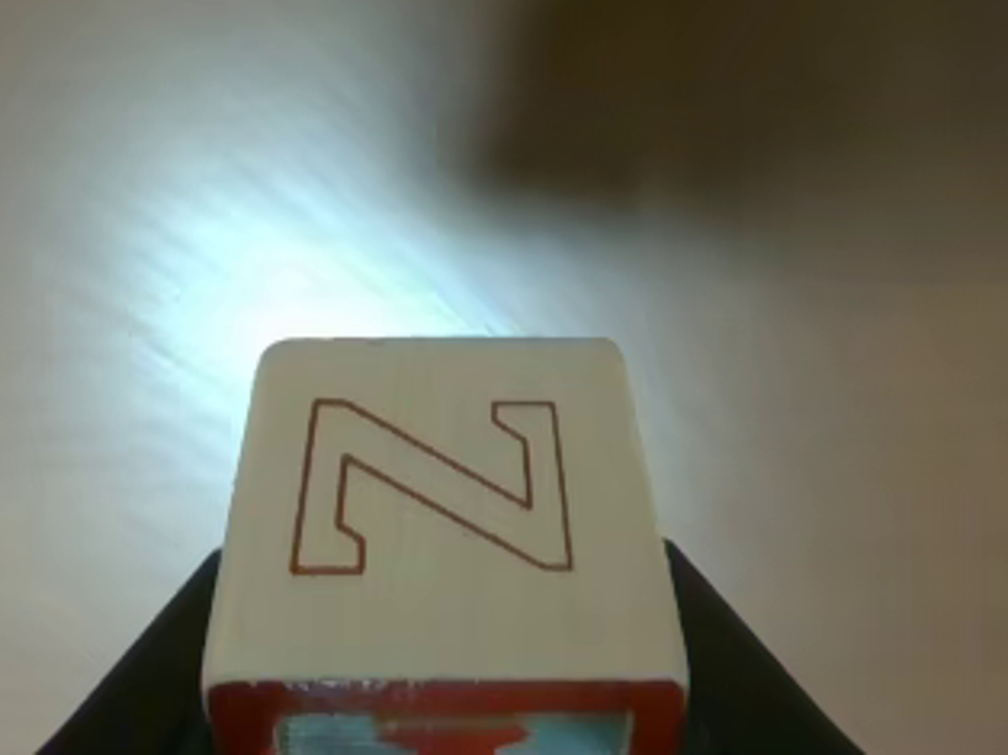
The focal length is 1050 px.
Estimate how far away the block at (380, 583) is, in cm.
7.0
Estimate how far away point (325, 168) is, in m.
0.13
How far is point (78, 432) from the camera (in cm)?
15.0
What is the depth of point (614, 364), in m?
0.09
